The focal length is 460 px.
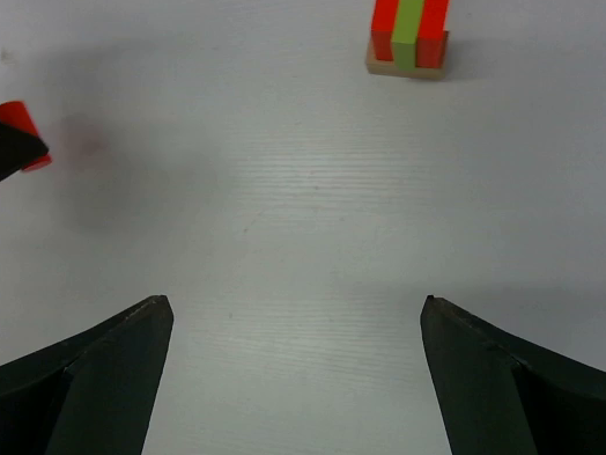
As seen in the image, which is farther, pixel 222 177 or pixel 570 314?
pixel 222 177

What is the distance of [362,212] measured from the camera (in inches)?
12.94

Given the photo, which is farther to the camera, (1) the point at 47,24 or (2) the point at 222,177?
(1) the point at 47,24

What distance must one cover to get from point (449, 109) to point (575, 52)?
8.2 cm

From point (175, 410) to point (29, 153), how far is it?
0.230 metres

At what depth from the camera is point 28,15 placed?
1.285ft

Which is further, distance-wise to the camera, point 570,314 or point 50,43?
point 50,43

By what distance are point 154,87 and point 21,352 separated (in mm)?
272

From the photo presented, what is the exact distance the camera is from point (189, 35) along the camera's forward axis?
35.6cm

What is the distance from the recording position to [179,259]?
0.365 metres

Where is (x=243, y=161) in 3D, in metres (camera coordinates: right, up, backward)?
(-0.046, 0.050, -0.349)

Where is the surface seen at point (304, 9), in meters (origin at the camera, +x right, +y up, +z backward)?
(0.001, 0.157, -0.333)

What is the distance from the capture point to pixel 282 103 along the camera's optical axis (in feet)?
1.115

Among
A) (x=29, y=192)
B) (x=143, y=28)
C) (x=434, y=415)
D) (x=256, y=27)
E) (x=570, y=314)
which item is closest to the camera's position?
(x=570, y=314)

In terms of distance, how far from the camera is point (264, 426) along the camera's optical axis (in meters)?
0.354

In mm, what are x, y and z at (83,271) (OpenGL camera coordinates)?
(-190, -38, -388)

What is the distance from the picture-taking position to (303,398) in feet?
1.132

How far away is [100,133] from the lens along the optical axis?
37.9 cm

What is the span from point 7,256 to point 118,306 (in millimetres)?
124

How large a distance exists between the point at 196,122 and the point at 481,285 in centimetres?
24.3

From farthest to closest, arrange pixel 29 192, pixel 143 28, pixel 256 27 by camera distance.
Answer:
pixel 29 192 → pixel 143 28 → pixel 256 27

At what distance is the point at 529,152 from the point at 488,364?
24.6 cm

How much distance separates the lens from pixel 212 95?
353 millimetres
